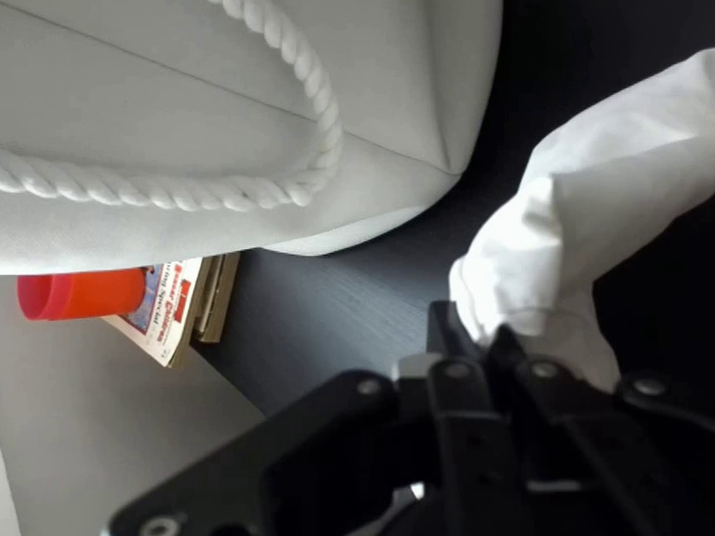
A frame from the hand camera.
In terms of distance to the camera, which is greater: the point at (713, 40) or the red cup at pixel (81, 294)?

the red cup at pixel (81, 294)

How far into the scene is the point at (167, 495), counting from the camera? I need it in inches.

around 3.6 in

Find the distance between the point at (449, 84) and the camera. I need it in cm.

around 41.7 cm

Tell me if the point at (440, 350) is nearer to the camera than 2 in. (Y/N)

N

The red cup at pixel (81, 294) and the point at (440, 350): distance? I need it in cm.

around 57.7 cm

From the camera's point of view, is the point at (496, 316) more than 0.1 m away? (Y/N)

Y

